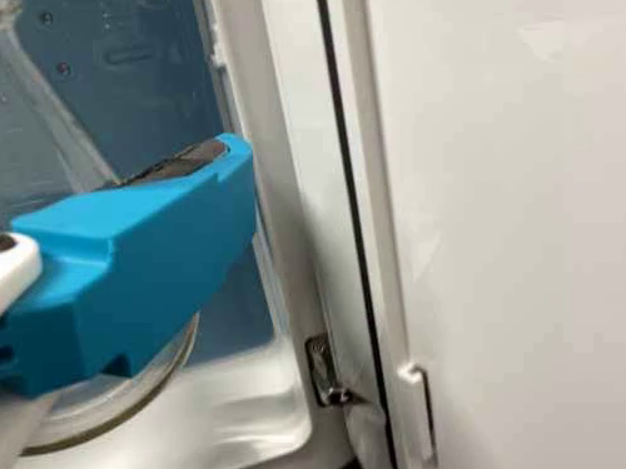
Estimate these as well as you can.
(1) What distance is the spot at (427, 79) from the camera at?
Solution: around 13.2 centimetres
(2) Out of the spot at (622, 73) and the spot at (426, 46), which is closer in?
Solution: the spot at (622, 73)
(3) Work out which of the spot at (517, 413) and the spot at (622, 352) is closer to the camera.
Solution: the spot at (622, 352)
